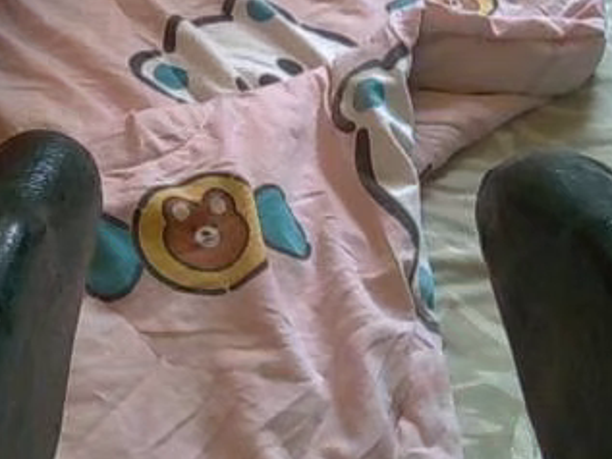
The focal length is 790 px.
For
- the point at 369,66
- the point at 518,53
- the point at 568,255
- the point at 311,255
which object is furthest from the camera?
the point at 518,53

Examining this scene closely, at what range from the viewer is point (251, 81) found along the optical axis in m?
0.571

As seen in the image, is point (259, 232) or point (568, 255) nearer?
point (568, 255)

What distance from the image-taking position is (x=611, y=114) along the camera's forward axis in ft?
2.156

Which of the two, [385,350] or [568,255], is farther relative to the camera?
[385,350]

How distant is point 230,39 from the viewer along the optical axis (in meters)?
0.605

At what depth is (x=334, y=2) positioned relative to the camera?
66.8cm

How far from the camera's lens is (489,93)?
0.610 meters

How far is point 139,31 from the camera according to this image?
597 mm

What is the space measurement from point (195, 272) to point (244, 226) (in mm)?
38

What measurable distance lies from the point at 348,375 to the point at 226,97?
0.204 metres

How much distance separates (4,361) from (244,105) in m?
0.455

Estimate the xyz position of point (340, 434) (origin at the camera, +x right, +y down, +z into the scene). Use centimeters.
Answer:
(1.5, 9.9, 39.2)

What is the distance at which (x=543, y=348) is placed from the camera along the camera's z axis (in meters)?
0.093

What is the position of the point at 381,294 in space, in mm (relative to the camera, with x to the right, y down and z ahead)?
(40, 35, 446)

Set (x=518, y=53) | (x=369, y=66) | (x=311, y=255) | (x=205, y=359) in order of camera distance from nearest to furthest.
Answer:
(x=205, y=359)
(x=311, y=255)
(x=369, y=66)
(x=518, y=53)

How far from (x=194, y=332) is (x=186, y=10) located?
1.060ft

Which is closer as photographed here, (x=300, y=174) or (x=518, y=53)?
(x=300, y=174)

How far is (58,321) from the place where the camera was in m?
0.085

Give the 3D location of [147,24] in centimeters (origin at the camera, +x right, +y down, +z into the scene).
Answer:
(-12.8, -16.5, 60.3)

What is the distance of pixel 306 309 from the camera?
42.4cm

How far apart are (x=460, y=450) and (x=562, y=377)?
13.92 inches

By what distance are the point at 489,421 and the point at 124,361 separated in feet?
0.668
